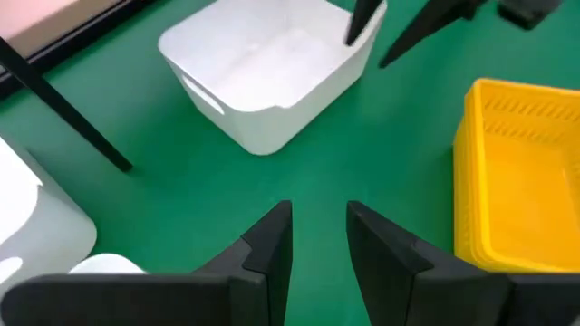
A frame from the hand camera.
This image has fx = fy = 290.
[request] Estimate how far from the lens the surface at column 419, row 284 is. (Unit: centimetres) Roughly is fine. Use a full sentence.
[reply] From where the picture was taken, the surface at column 419, row 284 is about 6 centimetres away.
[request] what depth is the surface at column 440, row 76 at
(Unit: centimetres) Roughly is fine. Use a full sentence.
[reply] In this image, the depth of the surface at column 440, row 76 is roughly 36 centimetres.
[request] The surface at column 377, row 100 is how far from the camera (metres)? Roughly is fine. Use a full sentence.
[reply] The z-distance from the camera to the surface at column 377, row 100 is 0.35 metres.
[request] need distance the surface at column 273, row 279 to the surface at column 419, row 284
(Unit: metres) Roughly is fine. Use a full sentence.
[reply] From the surface at column 273, row 279 to the surface at column 419, row 284 it is 0.03 metres.
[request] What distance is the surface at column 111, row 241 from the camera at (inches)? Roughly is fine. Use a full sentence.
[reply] The camera sees the surface at column 111, row 241 at a depth of 11 inches.
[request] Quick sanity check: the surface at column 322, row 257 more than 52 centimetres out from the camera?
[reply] no
